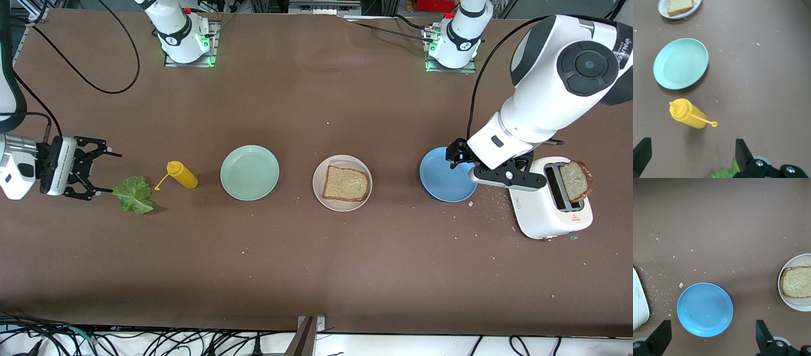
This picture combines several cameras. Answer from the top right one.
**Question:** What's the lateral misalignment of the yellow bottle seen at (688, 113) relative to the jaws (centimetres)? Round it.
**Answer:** Just about 2 centimetres left.

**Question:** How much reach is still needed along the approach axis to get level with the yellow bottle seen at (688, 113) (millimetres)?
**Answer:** The yellow bottle seen at (688, 113) is 123 millimetres ahead.

